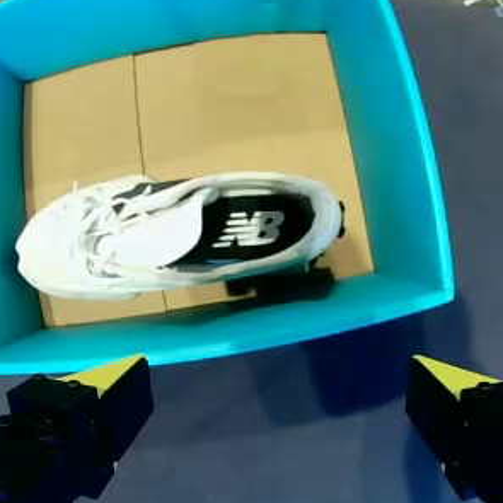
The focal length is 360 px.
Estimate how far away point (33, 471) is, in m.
0.046
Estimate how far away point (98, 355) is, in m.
0.205
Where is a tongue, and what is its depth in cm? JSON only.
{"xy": [164, 234], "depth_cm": 22.6}
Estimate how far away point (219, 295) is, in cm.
34.1
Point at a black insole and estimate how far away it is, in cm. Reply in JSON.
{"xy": [248, 229], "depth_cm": 29.6}
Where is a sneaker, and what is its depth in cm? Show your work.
Position in the image: (127, 237)
Edges: (171, 183), (188, 286)
Apparent size = sqrt((188 - 171)^2 + (286 - 183)^2) = 104 px
Real size ≈ 7.2 cm
Depth = focal length * real size / apparent size = 360 * 7.2 / 104 = 24.9 cm
